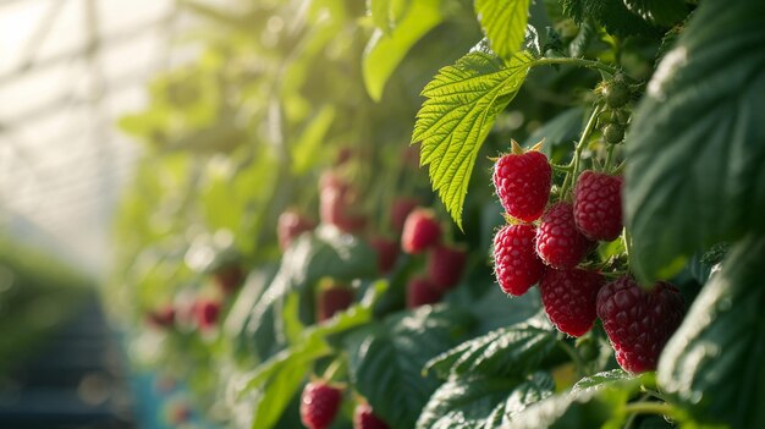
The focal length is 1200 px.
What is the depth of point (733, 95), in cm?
28.1
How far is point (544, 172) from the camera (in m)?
0.374
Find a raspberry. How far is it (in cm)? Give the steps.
Pixel: (639, 320)
Edges: (632, 278), (639, 372)
Apparent span = √((639 - 632)² + (372 - 278)²) = 94 px
Physical span ≈ 2.8 cm
Distance from the camera = focal length · physical span / apparent span = 1200 · 2.8 / 94 = 35.7 cm
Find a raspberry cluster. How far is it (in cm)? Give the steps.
Pixel: (563, 252)
Edges: (497, 159), (656, 359)
Apparent span = √((656 - 497)² + (359 - 159)²) = 256 px
Physical span ≈ 7.6 cm
Distance from the camera = focal length · physical span / apparent span = 1200 · 7.6 / 256 = 35.6 cm
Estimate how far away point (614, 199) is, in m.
0.339
